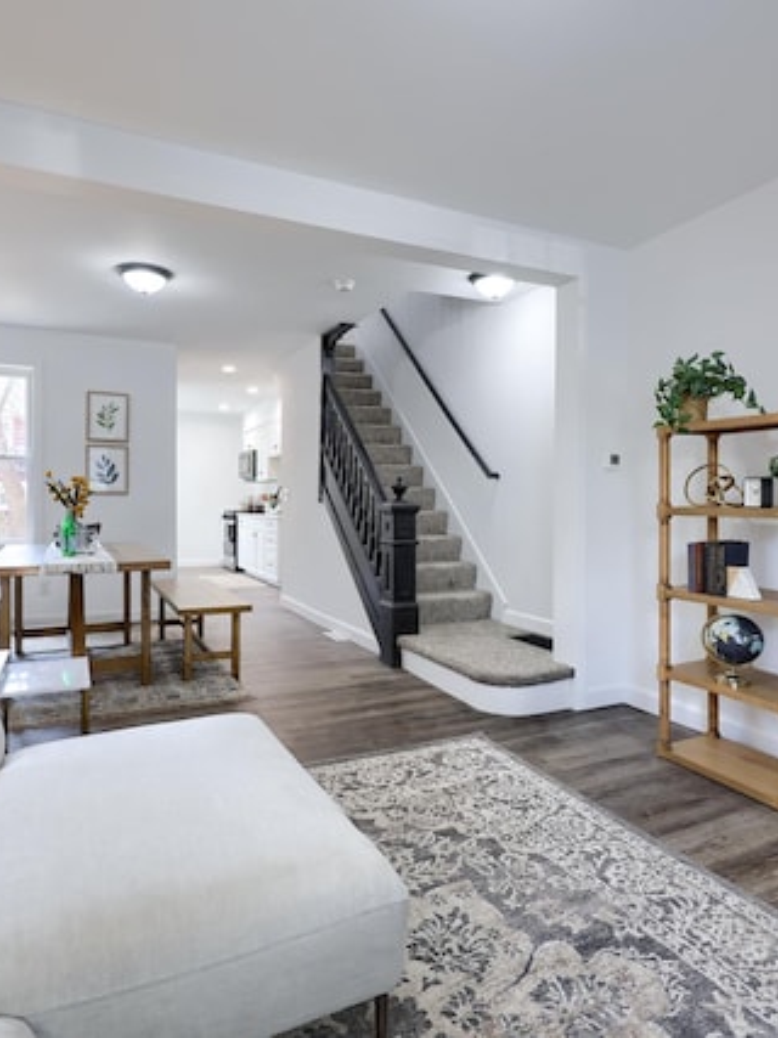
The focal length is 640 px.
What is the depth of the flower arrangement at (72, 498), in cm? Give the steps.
Opposite edges: (48, 492), (93, 492)
Physical size ≈ 29.1 cm
Apparent size = 93 − 48 = 45 px
Depth = focal length × physical size / apparent size = 640 × 29.1 / 45 = 413.9 cm
